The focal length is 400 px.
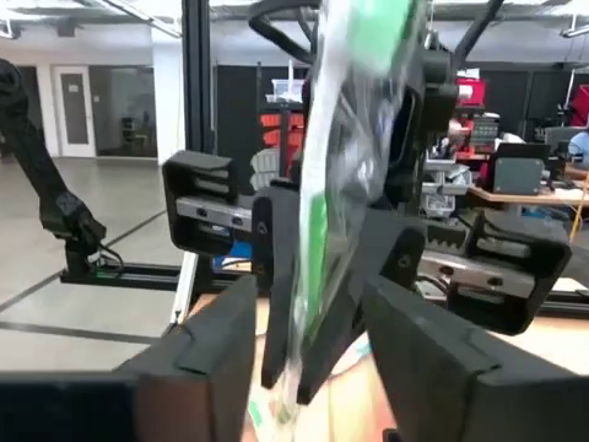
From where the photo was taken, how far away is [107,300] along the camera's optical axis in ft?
7.819

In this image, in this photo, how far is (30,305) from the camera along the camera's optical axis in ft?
7.439

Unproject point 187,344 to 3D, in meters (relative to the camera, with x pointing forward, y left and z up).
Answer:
(0.065, 0.018, -0.021)

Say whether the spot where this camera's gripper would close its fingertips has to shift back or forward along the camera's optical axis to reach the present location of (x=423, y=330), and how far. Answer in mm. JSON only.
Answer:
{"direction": "back", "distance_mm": 37}

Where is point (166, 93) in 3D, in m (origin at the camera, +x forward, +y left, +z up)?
(4.973, 1.648, 1.628)

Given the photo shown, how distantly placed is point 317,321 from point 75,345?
2172 millimetres

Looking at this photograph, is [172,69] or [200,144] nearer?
[200,144]

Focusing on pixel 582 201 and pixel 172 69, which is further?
pixel 172 69

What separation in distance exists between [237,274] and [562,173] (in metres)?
2.518

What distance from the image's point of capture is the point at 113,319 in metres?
2.168

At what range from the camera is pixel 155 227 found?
12.397 ft

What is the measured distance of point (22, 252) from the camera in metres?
3.064

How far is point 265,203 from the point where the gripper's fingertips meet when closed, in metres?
0.075

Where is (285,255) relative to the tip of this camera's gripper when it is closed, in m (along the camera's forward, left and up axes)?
(0.051, 0.008, 0.005)

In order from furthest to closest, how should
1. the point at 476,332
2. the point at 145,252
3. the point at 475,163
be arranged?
the point at 145,252, the point at 475,163, the point at 476,332

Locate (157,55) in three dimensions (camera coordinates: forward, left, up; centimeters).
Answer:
(486.5, 172.5, 207.6)

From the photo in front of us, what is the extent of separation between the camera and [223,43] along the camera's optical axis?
15.287ft

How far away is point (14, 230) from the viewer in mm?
3582

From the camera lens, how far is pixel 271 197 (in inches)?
6.95

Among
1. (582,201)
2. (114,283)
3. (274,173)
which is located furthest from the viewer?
(274,173)

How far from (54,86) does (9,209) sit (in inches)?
67.14

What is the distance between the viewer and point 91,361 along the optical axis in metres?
1.796

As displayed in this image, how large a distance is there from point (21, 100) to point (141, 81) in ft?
16.066

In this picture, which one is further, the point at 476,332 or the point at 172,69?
the point at 172,69

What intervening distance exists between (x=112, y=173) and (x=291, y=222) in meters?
5.506

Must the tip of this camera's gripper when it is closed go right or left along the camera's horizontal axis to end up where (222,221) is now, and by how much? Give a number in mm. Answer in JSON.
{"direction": "left", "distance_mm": 42}

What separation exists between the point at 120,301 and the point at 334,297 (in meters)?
2.529
